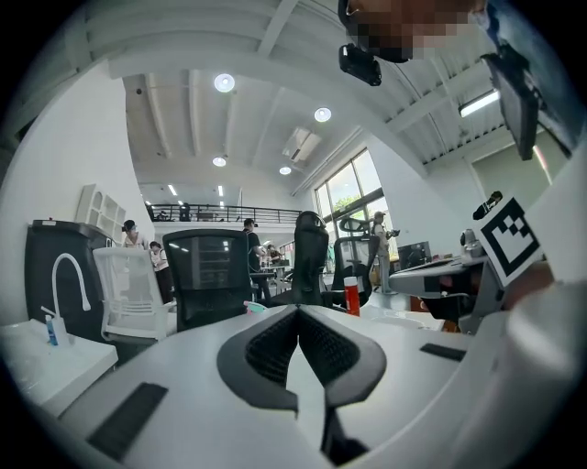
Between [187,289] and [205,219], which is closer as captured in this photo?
[187,289]

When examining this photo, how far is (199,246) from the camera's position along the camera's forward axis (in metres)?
0.635

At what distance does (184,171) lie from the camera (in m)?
4.749

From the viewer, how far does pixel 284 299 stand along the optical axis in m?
1.030

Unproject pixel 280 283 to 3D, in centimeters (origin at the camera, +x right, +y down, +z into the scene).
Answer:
(-23.0, 74.9, 213.0)

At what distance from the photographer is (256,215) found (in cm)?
593.1

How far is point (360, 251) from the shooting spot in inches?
44.65

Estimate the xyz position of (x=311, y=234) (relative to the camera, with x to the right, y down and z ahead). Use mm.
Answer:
(121, -18, 1000)

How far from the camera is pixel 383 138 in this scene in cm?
156.1

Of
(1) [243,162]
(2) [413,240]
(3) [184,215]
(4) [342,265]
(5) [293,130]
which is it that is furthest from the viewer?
(1) [243,162]

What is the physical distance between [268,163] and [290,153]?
68.24 inches

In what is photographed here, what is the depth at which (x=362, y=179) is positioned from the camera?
425.7 cm

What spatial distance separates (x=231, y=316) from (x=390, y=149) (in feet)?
15.719

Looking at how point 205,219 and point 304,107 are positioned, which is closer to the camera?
point 304,107

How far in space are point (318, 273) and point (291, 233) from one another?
5.468m

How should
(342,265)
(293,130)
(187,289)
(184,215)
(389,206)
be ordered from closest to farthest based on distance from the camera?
(187,289), (342,265), (389,206), (293,130), (184,215)

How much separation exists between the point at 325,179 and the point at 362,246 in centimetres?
526.1

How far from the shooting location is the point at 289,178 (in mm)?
6744

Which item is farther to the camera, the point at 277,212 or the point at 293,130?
the point at 277,212

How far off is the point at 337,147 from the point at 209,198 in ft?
18.174

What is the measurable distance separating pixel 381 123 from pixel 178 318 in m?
2.830

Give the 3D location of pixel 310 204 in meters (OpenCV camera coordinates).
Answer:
(0.735, -1.487, 6.345)

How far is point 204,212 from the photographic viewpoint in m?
5.216
